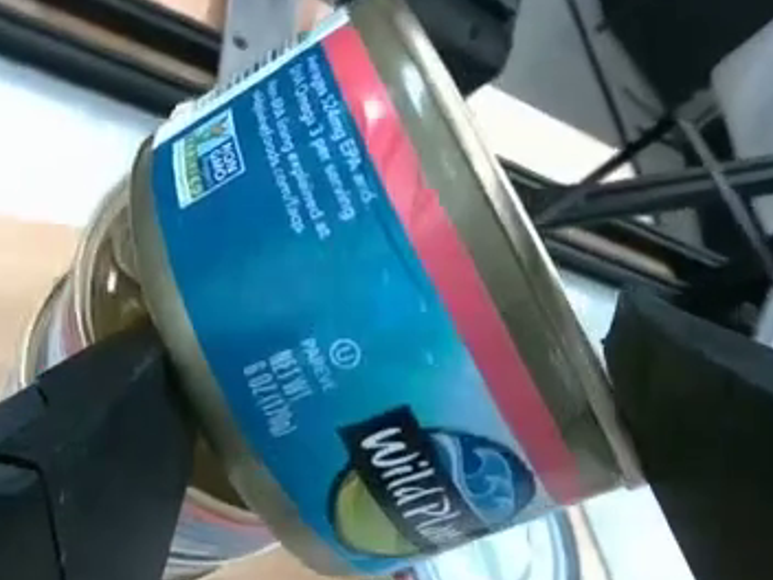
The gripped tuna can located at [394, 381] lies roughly 2.3 centimeters from the fingertips.
